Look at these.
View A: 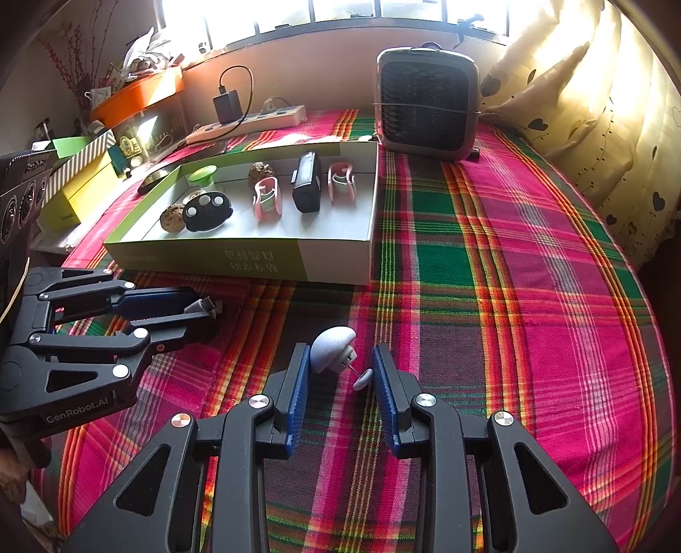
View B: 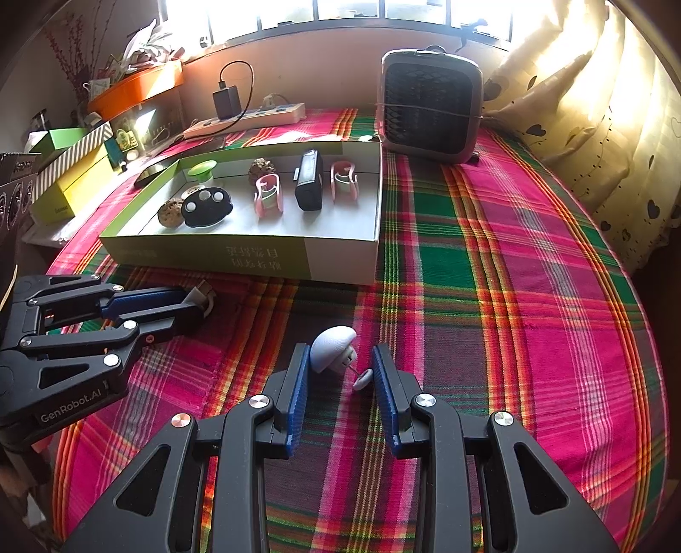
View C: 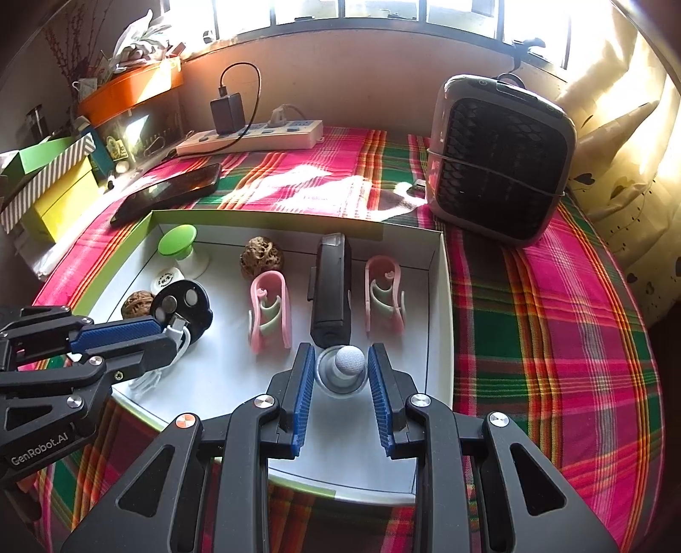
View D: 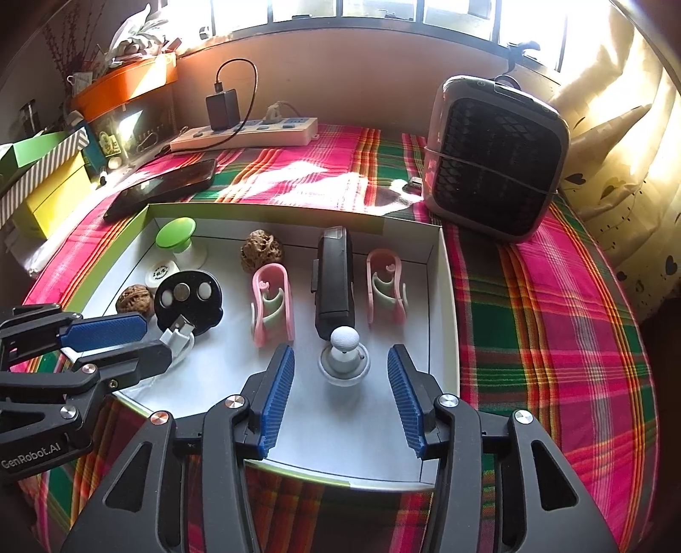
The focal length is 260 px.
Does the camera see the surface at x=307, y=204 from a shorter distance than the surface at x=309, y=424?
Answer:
No.
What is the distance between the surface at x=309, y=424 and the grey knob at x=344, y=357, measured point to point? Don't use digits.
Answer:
Four centimetres.
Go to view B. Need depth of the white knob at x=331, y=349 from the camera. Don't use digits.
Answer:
Eleven centimetres.
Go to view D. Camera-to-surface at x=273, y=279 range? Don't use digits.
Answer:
Fifteen centimetres.
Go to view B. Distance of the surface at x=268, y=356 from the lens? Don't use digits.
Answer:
Thirteen centimetres.
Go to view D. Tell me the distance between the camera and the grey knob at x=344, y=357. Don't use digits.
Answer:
Twelve centimetres.
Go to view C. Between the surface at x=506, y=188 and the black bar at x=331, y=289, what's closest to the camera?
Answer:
The black bar at x=331, y=289.
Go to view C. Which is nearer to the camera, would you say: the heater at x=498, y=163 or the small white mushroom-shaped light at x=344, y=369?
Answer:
The small white mushroom-shaped light.
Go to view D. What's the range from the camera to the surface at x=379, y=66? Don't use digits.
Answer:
Thirty-three centimetres.
